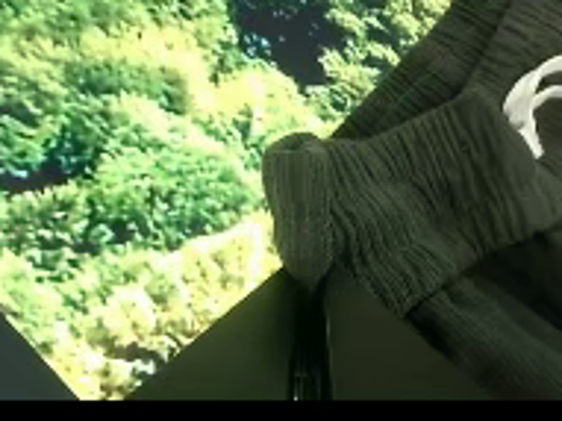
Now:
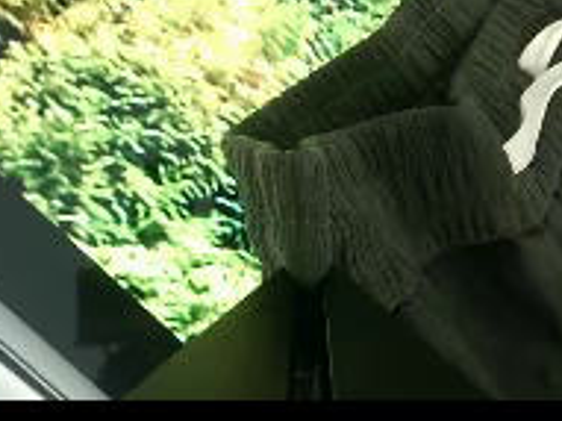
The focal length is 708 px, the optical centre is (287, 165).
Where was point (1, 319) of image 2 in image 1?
out of view
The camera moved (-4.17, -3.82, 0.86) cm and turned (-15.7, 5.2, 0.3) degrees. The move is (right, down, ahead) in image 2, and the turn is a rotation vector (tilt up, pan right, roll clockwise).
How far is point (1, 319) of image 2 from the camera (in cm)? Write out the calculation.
Match in image 1: out of view, so can't triangulate
Estimated depth ≈ 25.1 cm
